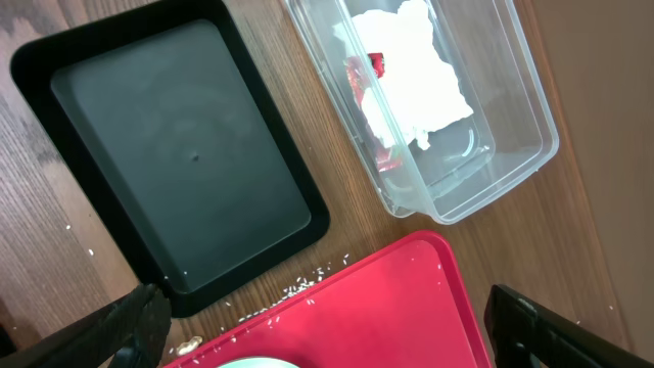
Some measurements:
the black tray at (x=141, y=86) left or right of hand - Left.
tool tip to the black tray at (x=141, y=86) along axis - 0.267 m.
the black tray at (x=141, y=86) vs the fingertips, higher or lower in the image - Higher.
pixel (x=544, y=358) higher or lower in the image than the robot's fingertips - Lower.
